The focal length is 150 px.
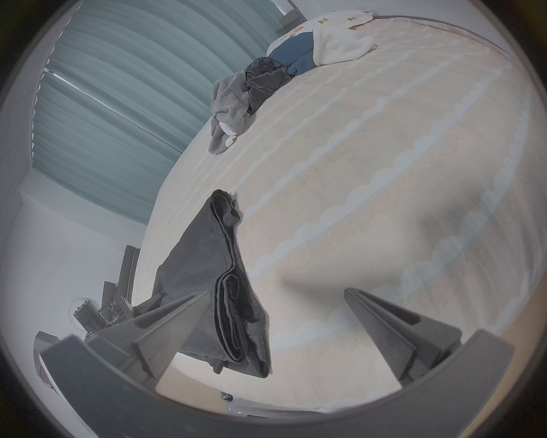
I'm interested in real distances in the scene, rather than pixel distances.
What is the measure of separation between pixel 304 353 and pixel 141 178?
231.9 centimetres

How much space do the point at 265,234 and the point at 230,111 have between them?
1.010 feet

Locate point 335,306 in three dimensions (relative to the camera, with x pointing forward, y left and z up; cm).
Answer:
(9.5, -4.6, -6.4)

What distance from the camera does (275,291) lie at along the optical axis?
130mm

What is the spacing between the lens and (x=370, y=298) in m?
0.07

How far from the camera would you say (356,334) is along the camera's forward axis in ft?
0.26

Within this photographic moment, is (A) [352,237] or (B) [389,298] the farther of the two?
(A) [352,237]

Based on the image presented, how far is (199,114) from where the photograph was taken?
1.16 m

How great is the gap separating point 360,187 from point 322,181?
0.127 ft

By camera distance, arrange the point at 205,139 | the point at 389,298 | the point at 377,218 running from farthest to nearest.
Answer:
the point at 205,139
the point at 377,218
the point at 389,298

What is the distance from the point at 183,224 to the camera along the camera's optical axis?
359 millimetres

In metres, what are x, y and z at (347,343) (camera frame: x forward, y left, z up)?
(0.078, -0.052, -0.088)

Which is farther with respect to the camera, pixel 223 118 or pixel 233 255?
pixel 223 118

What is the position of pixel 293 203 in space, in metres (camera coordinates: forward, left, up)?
(0.157, -0.021, 0.017)

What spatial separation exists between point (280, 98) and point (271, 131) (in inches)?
5.39

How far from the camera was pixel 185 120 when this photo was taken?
3.821 feet

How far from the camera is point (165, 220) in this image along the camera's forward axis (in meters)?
0.53

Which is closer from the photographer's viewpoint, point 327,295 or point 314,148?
point 327,295

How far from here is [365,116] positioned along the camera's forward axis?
0.441 ft

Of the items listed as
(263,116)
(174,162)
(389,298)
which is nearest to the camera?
(389,298)

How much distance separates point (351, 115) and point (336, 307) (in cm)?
20.6

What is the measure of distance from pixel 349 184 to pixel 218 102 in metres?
0.38

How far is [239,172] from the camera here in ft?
0.85
